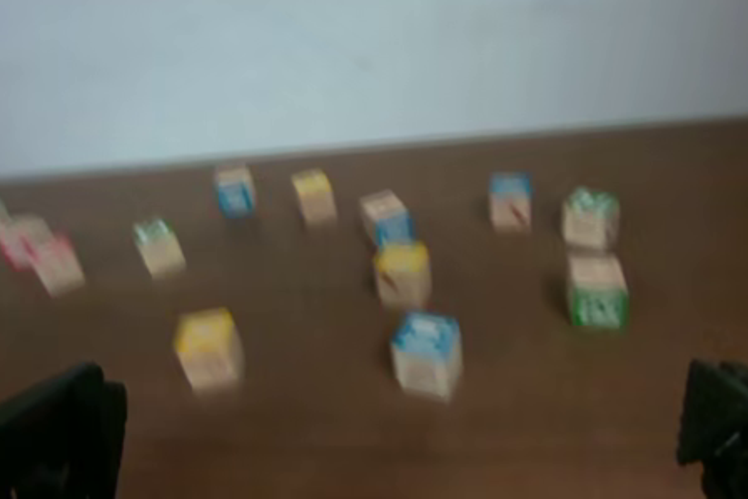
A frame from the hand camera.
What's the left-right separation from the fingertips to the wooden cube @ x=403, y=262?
right 1.8 cm
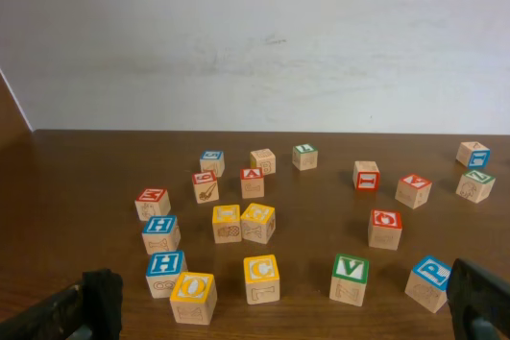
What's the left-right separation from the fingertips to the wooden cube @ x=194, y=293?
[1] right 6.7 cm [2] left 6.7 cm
2
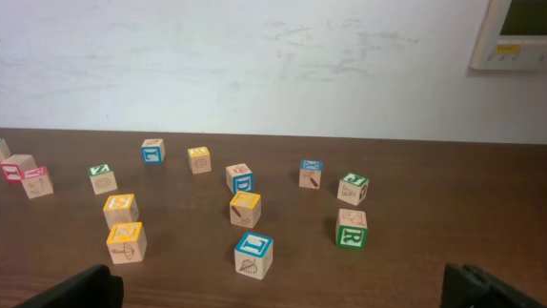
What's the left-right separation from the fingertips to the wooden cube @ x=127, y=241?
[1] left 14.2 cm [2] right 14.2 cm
1
